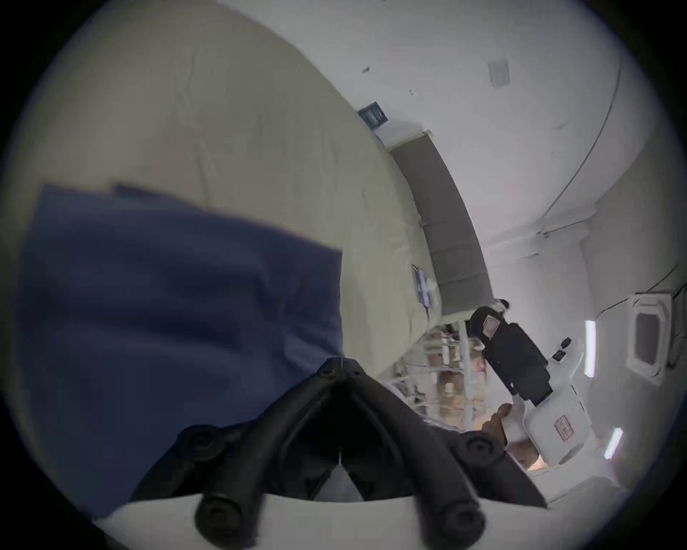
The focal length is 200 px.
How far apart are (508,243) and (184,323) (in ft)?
20.38

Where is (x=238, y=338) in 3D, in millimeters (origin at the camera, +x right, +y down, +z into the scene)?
(-78, 47, 133)

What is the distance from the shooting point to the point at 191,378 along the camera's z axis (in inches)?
3.69

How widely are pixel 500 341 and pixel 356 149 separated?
57.3 centimetres

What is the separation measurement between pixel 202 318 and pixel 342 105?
0.85 meters

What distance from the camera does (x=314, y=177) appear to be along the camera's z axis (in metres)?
0.28

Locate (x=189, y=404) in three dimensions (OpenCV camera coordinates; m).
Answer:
(-0.096, 0.080, 0.085)

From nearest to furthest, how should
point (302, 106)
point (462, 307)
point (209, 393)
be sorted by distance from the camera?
point (209, 393), point (302, 106), point (462, 307)

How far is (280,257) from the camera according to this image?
7.32 inches

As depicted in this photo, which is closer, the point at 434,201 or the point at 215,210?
the point at 215,210

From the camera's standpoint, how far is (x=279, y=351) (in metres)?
0.16

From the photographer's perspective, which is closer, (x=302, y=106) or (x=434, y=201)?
(x=302, y=106)

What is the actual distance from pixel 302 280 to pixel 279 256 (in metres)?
0.04

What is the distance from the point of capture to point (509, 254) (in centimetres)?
414.8

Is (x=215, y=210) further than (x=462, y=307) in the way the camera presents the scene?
No

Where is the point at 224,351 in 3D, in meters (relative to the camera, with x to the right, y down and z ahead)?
(-0.084, 0.053, 0.121)

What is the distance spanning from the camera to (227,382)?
11.3 cm

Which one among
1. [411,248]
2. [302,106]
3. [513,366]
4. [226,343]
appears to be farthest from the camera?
[411,248]

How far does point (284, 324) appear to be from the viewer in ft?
0.56

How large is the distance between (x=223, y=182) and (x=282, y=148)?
122 millimetres

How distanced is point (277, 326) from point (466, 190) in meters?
2.48

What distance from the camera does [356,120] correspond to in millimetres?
698

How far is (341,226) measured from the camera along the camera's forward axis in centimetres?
31.6
